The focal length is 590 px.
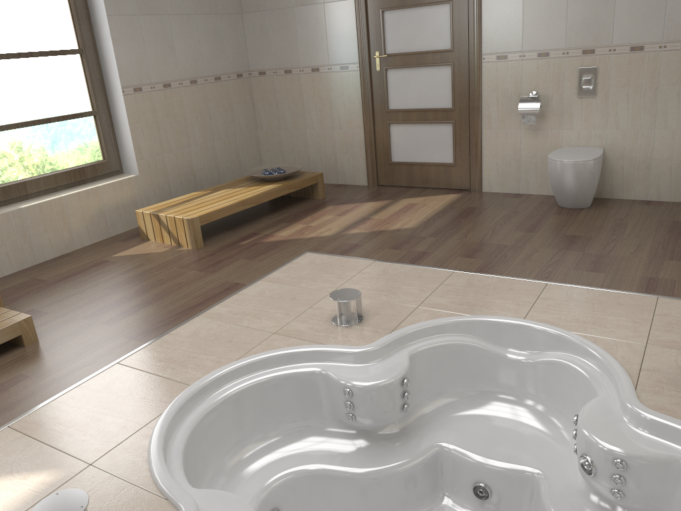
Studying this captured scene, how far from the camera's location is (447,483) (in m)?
2.52

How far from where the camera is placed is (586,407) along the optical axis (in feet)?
6.86

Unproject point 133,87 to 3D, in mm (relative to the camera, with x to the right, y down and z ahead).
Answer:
(-1595, -1293, 4541)

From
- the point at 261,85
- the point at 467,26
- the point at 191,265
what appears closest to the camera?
the point at 191,265

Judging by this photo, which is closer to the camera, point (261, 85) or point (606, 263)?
point (606, 263)

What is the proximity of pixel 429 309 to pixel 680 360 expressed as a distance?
106 centimetres

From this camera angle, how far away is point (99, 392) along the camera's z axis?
7.80ft

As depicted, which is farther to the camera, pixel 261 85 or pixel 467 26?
pixel 261 85

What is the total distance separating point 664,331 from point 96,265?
3306 millimetres

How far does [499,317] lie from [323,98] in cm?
327

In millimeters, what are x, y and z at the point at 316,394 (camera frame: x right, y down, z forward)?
(-102, 600, 2539)

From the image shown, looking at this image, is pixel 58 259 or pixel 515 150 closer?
pixel 58 259

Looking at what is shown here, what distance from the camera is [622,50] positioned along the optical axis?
13.1ft

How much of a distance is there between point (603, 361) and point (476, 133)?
9.13ft

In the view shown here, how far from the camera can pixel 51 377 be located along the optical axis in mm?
2528

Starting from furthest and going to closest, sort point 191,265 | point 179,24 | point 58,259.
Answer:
point 179,24
point 58,259
point 191,265

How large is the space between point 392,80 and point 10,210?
304 cm

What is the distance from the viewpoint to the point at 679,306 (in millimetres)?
2648

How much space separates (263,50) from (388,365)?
394cm

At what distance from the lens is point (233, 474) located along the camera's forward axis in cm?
239

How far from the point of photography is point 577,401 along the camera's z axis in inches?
94.0

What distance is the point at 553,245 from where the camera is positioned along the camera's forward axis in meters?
3.52

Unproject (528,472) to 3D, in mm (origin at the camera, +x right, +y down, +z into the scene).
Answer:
(738, 853, 2318)
